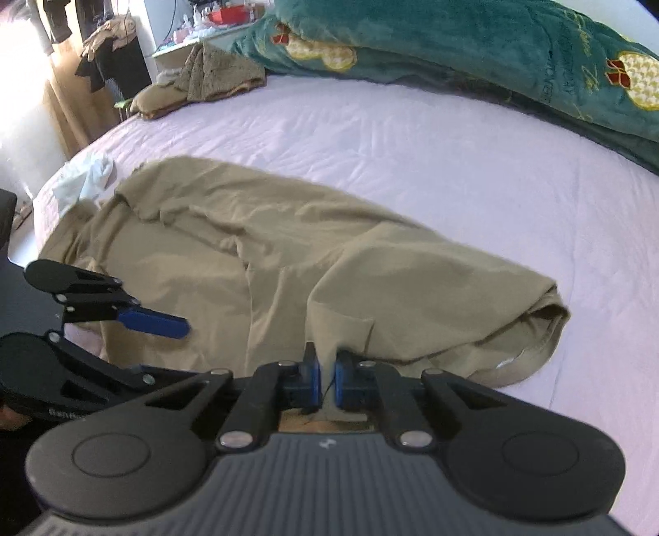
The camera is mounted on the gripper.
please estimate depth for the tan garment at column 246, row 247
[cm] Just the number. 25.9
depth check: point column 502, row 100 beyond point column 440, row 239? Write 1 for yes and 0 for no. 1
Okay, how far behind point column 209, row 341 does point column 203, row 93 sit (cm)? Just the number. 41.8
Now determine: point column 501, row 216 or point column 92, row 100, which is farther from the camera? point column 92, row 100
How far off is point column 430, row 187 from whoever took this picture (cm)? Just the number. 33.2
